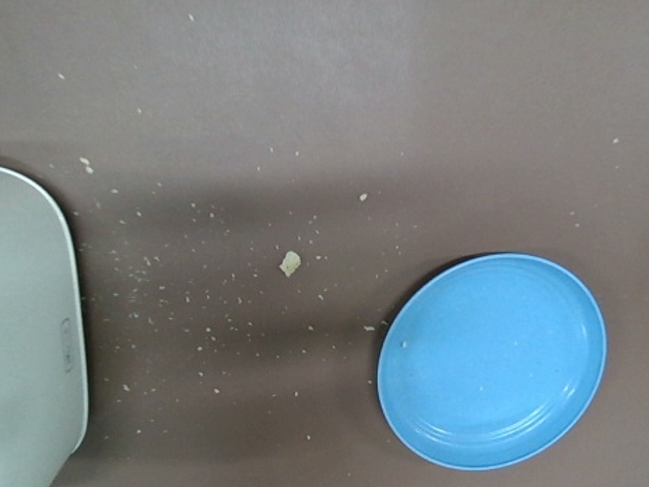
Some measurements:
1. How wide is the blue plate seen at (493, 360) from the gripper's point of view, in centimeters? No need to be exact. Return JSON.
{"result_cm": 20}
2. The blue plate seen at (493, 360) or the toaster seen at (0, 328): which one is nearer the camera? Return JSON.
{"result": "toaster"}
